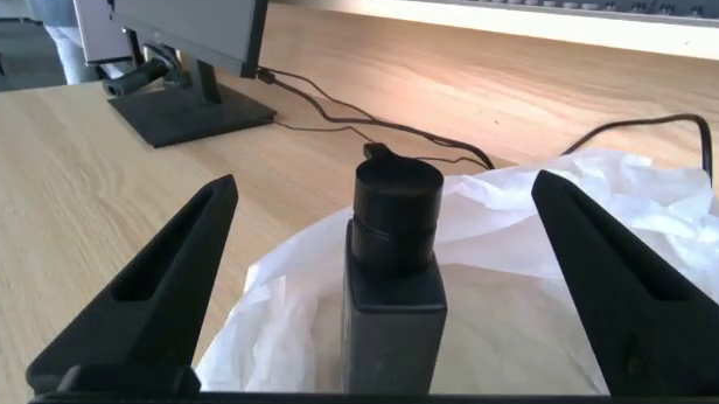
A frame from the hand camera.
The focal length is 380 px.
> Guess how far the point at (654, 348) is from the lens.
[A] 0.048 metres
[B] 0.072 metres
[B] 0.072 metres
> What depth does the camera see the point at (381, 181) at?
[A] 0.232 metres
[B] 0.116 metres
[B] 0.116 metres
> What is the distance between the camera and the point at (482, 141)?
[A] 0.707 metres
[B] 0.475 metres
[B] 0.475 metres
> Let me know the depth of the point at (79, 263).
[A] 0.158 metres
[B] 0.089 metres
[C] 0.282 metres
[C] 0.282 metres
> Work out whether the point at (30, 300) or the point at (174, 290) is the more distant one.
[A] the point at (174, 290)
[B] the point at (30, 300)
[B] the point at (30, 300)
> what is distance of the point at (175, 112) to the camera
[A] 0.317 metres
[B] 0.894 metres
[C] 0.532 metres
[C] 0.532 metres
